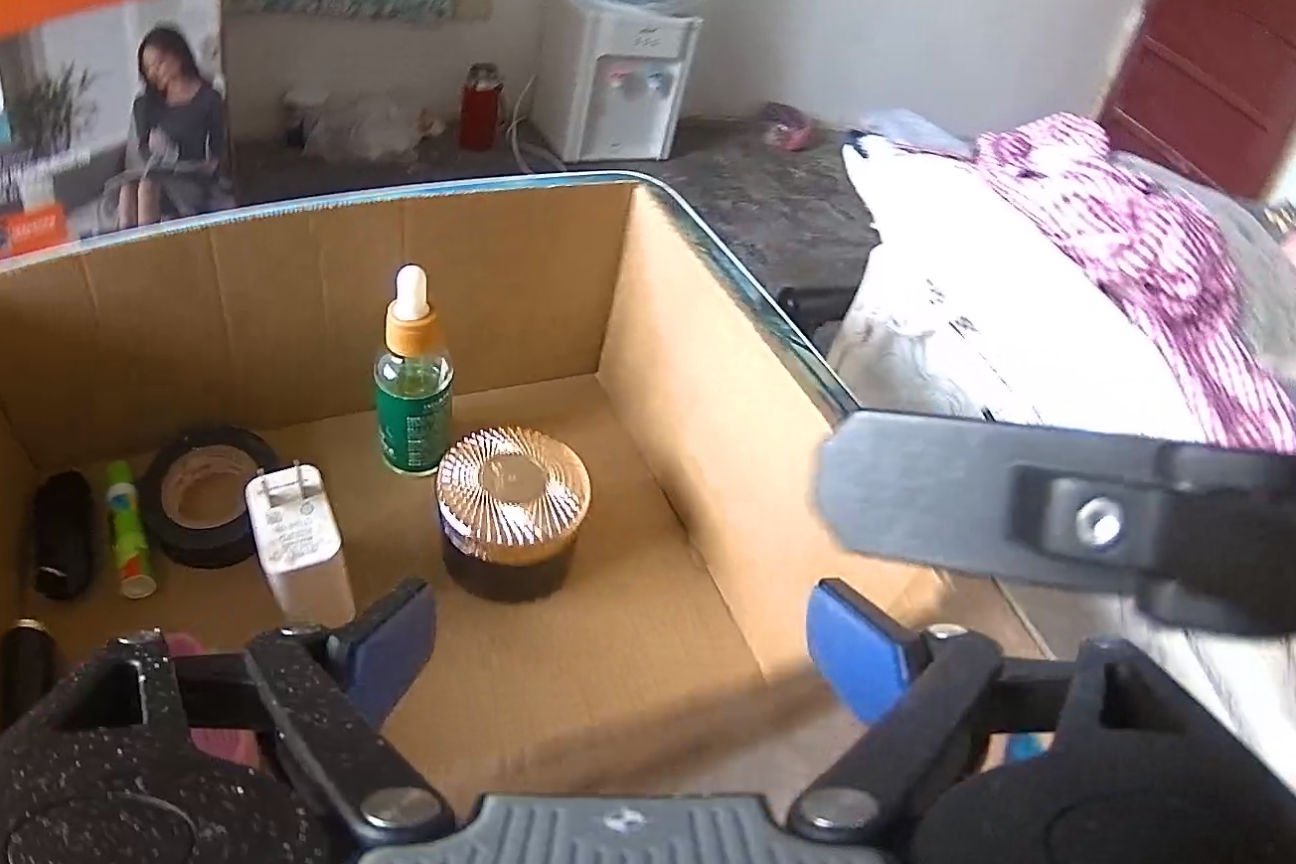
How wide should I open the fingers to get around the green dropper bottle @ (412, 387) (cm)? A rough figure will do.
~3 centimetres
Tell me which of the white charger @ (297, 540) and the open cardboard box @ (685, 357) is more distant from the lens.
the open cardboard box
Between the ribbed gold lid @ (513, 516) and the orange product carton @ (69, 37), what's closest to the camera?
the ribbed gold lid
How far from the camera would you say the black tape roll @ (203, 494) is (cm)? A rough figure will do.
~28 centimetres
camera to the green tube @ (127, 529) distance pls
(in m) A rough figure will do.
~0.26 metres
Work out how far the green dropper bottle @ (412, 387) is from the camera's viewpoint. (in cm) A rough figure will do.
~29 centimetres
